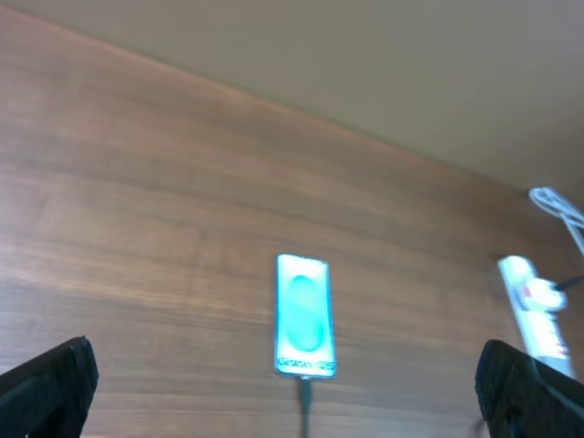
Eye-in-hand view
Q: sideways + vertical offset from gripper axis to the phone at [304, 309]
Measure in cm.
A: It's 1.4 cm to the right and 22.9 cm down.
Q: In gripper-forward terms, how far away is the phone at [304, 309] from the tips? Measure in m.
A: The phone at [304, 309]: 0.303 m.
